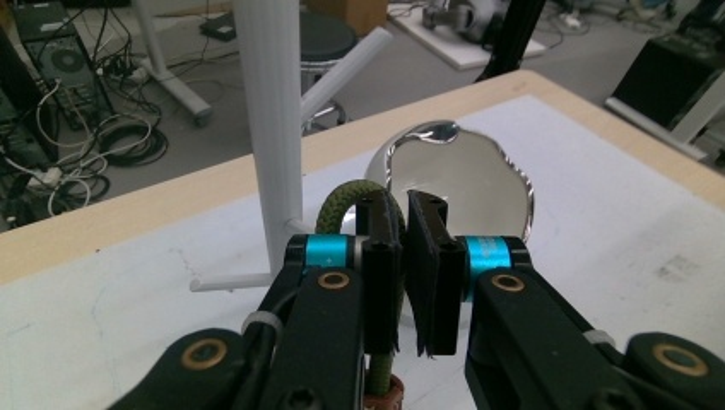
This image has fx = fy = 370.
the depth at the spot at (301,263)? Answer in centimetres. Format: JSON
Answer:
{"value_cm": 8.4}
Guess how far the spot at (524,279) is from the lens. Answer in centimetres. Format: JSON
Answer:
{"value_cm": 7.1}
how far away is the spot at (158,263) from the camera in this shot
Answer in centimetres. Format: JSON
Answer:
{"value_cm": 31.1}
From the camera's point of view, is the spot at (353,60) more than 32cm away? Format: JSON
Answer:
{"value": false}
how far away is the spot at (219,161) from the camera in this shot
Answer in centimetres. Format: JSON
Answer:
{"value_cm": 134.5}
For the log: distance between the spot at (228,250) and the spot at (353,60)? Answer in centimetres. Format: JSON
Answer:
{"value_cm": 23.5}
